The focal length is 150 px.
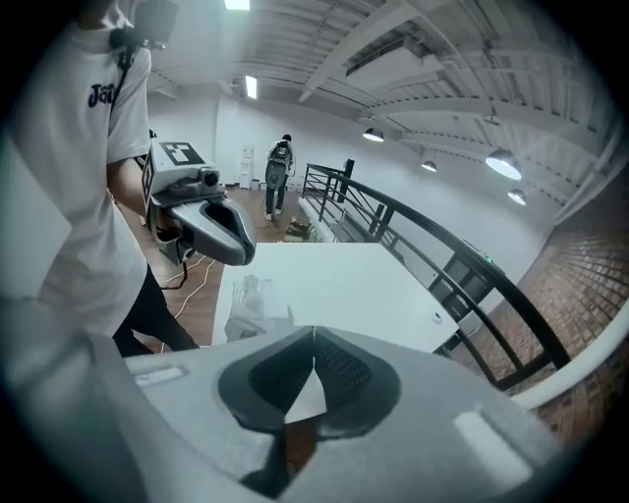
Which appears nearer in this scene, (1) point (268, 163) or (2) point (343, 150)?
(1) point (268, 163)

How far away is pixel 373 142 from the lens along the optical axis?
4255mm

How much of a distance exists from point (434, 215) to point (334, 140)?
14.997 ft

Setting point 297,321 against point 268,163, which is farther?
point 268,163

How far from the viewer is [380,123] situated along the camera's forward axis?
3.86 metres

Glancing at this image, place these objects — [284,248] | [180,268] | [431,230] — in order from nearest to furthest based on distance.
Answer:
[284,248] → [431,230] → [180,268]

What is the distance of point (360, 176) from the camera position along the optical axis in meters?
4.87

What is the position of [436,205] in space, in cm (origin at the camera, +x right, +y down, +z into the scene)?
(456.7, -183.2, 461.9)

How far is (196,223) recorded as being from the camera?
12.0cm

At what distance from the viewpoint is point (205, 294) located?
113.5cm

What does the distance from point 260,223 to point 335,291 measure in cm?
229.6

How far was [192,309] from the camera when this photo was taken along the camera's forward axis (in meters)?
0.98

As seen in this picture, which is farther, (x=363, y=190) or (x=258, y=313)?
(x=363, y=190)

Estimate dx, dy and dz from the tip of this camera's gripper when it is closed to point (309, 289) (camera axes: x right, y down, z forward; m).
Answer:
(-0.019, 0.064, 0.370)

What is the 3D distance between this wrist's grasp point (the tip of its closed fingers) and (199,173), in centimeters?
21.2

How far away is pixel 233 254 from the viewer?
12.7 cm

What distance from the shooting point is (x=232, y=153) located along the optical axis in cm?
334.5

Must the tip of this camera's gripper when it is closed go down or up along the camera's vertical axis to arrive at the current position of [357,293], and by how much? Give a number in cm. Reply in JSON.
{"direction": "down", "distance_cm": 8.5}

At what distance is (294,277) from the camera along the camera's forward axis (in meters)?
0.51

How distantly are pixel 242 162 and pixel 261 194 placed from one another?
110.1cm

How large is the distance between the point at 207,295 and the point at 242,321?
1219mm

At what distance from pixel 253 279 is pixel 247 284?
18mm

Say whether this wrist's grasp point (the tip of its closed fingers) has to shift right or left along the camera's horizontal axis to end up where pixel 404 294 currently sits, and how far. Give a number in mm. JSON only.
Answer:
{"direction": "right", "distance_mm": 357}

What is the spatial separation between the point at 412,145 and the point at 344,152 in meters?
3.10

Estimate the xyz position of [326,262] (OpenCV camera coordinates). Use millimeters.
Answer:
(40, 38, 608)

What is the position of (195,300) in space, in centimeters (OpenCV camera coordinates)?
(-107.0, 40.8, 105.6)

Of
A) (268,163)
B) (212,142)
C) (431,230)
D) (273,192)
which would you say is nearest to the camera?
(431,230)
